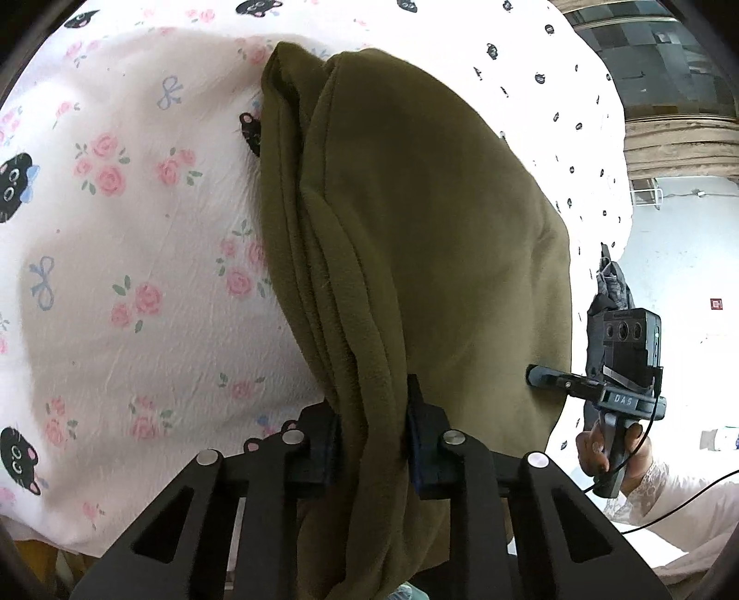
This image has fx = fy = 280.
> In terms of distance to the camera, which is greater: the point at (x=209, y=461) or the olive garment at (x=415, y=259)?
The olive garment at (x=415, y=259).
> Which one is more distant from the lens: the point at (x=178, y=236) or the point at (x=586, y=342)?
The point at (x=586, y=342).
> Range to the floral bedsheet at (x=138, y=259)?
9.4 cm.
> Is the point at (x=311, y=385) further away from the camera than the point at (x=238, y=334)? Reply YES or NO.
YES.
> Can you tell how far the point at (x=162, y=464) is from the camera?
9.5 cm.
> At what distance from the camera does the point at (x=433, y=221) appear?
13.6 cm.
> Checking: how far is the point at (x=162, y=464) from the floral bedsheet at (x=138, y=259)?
10.0 cm.
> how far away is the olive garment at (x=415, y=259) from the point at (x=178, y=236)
11.4 cm.
